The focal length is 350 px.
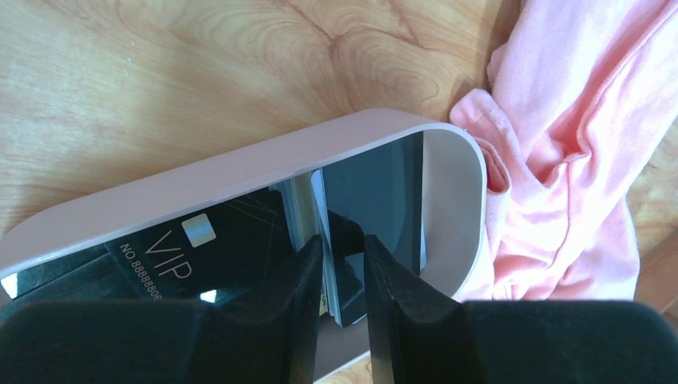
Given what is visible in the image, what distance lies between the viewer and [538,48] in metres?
0.158

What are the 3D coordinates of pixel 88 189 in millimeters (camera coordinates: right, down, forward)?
(-88, -1, 123)

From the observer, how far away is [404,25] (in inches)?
6.00

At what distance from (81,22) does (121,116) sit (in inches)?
1.14

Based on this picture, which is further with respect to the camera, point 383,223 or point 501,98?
point 501,98

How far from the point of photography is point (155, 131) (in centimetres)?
12.5

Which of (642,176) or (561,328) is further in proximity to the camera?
(642,176)

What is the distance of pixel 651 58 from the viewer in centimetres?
16.1

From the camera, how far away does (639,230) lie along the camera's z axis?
36.0 cm

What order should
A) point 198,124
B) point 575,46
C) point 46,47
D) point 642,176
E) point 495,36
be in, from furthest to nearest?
1. point 642,176
2. point 495,36
3. point 575,46
4. point 198,124
5. point 46,47

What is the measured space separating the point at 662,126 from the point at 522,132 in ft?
0.254

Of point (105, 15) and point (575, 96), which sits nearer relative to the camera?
point (105, 15)

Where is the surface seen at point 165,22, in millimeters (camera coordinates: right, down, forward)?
(-57, -56, 115)

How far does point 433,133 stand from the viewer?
0.482 feet

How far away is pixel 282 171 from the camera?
0.107 metres

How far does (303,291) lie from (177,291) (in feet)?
0.198

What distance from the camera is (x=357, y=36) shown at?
0.145 meters

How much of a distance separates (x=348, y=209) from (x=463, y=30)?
10.8 centimetres

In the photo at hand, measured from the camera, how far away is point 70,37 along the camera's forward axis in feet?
0.347

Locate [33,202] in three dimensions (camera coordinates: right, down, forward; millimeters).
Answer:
(-103, 4, 117)

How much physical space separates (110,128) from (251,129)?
48 millimetres

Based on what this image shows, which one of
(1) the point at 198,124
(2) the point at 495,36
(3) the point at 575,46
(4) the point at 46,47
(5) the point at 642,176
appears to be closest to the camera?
(4) the point at 46,47

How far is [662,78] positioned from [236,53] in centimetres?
20.0
